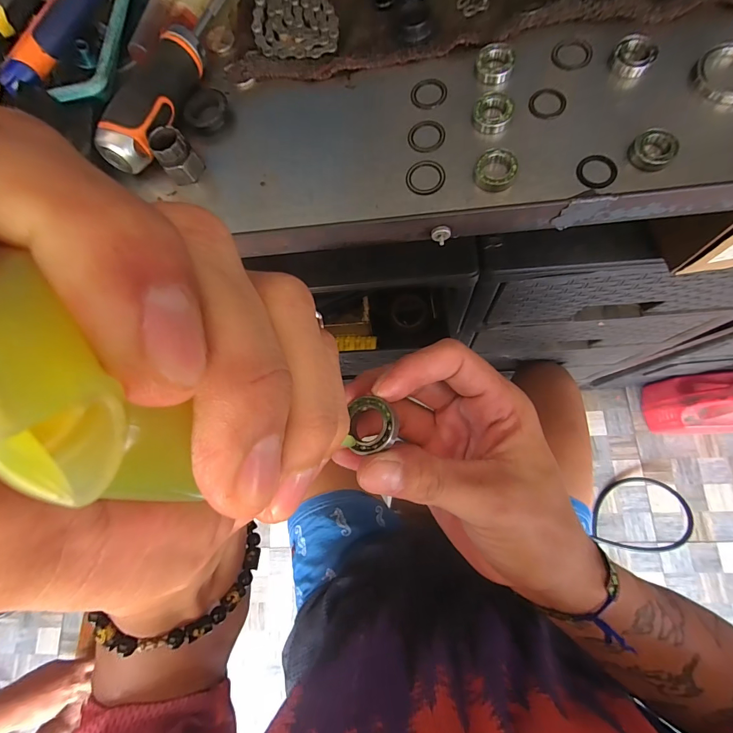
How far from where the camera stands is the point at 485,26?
0.872 ft

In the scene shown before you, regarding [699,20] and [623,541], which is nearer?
[699,20]

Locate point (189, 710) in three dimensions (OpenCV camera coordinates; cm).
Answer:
(-11.0, 21.5, 23.5)

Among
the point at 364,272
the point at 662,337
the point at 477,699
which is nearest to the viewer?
the point at 477,699

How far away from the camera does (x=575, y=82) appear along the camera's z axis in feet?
0.834

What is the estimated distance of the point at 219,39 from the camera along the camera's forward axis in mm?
313

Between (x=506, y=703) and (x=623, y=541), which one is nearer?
(x=506, y=703)

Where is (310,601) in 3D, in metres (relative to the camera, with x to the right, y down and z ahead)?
(-0.074, 0.310, 0.495)

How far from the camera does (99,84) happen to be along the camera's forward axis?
0.272m

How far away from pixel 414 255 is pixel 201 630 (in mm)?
323

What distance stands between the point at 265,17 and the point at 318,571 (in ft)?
1.949

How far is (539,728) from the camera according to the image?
8.76 inches

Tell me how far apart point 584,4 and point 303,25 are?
0.199m

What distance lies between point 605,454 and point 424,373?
107.2 centimetres

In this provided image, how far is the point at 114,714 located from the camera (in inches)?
8.72

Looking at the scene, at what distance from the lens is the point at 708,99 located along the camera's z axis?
247 millimetres

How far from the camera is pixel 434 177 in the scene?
250 millimetres

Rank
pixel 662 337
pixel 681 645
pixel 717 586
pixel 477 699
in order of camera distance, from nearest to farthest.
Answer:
pixel 681 645
pixel 477 699
pixel 662 337
pixel 717 586

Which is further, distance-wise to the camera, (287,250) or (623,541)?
(623,541)

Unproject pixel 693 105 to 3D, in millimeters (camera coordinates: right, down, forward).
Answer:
(217, -173, 249)

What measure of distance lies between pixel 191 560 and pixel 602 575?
19.6cm

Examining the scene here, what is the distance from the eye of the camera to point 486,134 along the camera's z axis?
0.258 meters

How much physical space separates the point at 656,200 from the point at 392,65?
20.3 cm
